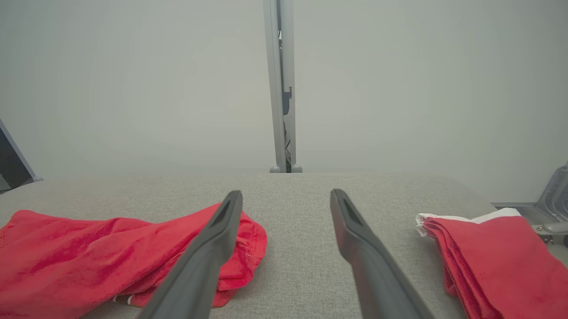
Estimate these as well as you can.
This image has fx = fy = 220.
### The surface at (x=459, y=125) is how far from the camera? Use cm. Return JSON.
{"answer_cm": 67.5}

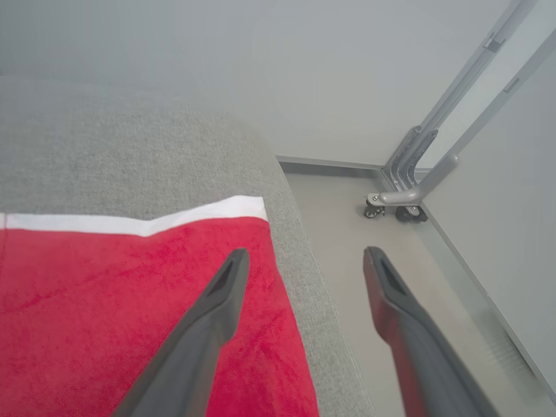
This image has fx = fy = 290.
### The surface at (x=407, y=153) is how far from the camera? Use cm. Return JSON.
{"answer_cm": 88.3}

